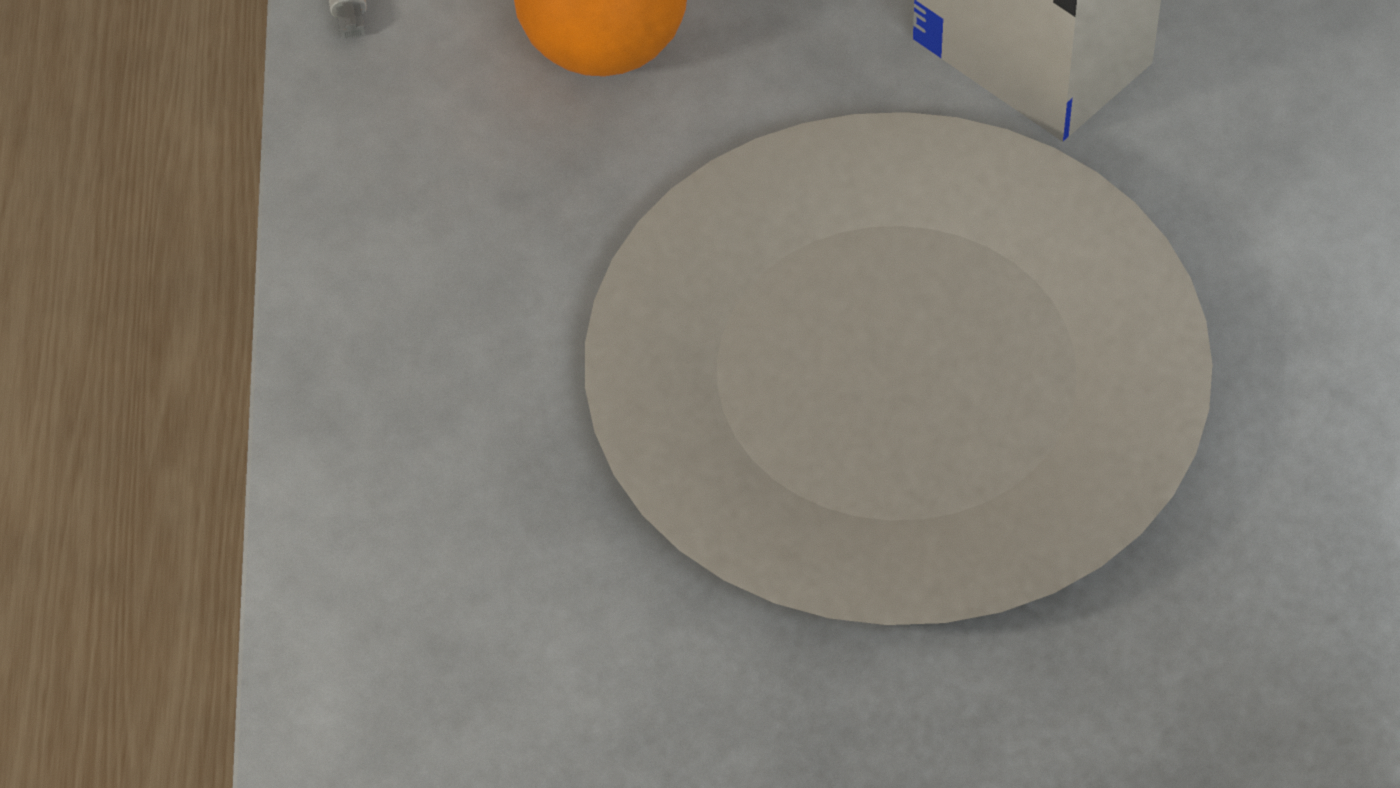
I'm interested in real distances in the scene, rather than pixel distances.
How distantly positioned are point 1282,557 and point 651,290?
0.29m

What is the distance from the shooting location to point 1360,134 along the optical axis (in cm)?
139.1

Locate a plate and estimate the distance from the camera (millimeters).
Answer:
[898, 368], 1320 millimeters

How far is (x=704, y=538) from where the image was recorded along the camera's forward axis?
1.26m

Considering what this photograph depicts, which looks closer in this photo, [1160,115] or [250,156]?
[1160,115]

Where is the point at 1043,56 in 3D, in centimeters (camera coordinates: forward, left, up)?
(136.0, -15.3, 15.0)

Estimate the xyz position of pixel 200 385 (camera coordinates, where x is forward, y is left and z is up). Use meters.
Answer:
(2.127, 0.348, 0.006)

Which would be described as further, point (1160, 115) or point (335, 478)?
point (1160, 115)

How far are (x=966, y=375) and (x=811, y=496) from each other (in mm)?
91

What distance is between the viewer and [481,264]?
4.478ft

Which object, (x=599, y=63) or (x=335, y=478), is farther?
(x=599, y=63)

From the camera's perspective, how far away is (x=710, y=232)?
135.7 cm

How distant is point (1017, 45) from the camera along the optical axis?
53.92 inches

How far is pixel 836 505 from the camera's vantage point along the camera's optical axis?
50.47 inches

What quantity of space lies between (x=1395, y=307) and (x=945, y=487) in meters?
0.22

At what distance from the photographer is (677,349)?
132.4 centimetres

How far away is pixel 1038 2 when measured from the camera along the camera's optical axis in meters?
1.34
